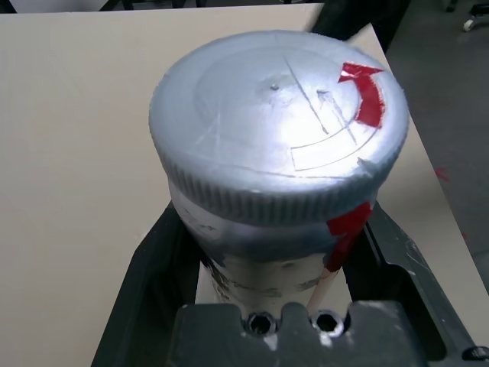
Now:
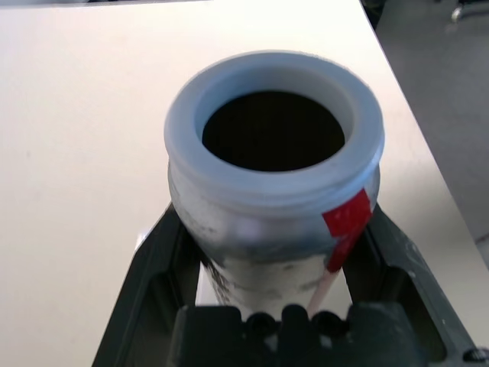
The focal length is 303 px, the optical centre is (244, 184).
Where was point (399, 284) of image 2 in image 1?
on the gripper
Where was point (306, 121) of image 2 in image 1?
moved
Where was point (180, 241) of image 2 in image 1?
on the gripper
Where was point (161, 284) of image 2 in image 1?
on the gripper
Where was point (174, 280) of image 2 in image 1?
on the gripper
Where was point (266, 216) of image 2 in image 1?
moved
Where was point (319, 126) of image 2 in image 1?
moved
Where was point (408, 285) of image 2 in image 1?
on the gripper
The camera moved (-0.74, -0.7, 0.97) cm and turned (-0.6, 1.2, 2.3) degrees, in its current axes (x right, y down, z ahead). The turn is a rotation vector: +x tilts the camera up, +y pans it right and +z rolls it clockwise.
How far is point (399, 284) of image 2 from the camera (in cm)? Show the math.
In image 1: it moves with the camera, so can't triangulate
Depth by eye ≈ 7.6 cm
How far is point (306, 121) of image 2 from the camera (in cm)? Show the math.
In image 1: it moved, so can't triangulate
Depth by eye ≈ 9.1 cm
